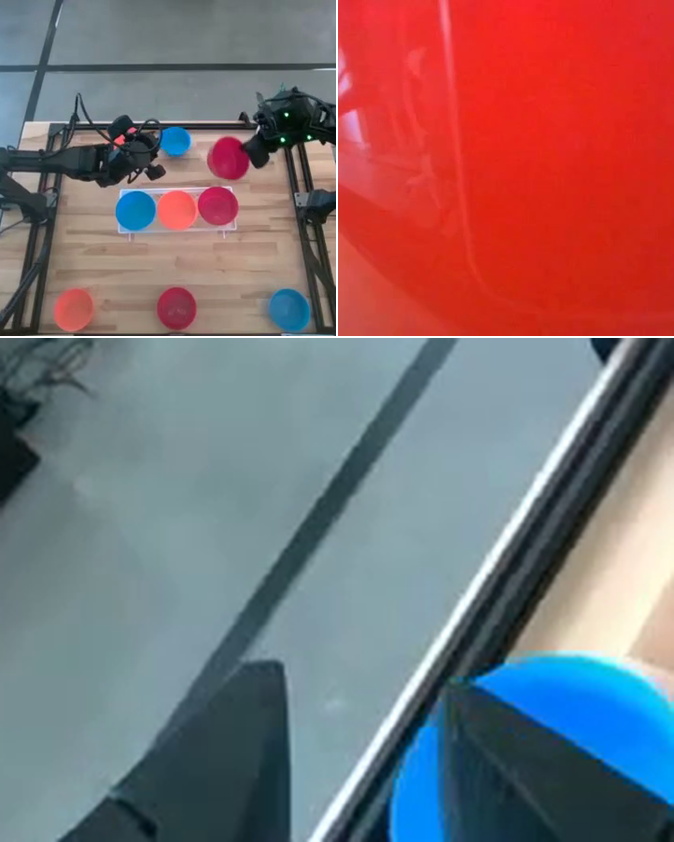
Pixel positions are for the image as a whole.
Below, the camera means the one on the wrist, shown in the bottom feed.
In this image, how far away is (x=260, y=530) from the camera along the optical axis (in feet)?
6.627

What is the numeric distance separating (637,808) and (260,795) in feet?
0.095

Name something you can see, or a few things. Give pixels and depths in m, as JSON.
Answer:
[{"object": "blue mini bowl", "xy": [611, 716], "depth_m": 0.418}]

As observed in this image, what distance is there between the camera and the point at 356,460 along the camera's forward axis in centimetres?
198.4

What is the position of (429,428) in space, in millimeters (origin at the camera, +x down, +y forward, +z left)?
(-300, 1922, -167)

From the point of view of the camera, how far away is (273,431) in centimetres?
218.1

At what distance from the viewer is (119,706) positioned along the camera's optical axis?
1.950 metres

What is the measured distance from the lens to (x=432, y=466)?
6.100 feet

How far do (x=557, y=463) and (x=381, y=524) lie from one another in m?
1.328

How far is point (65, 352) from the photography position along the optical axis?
2940mm

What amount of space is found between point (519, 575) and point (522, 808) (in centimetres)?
41.9

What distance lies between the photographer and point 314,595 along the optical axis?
1833mm

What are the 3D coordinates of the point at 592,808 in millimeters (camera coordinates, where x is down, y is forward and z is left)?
(16, 79, -19)

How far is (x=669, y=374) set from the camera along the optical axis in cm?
52.8

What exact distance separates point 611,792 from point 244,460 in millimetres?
2128
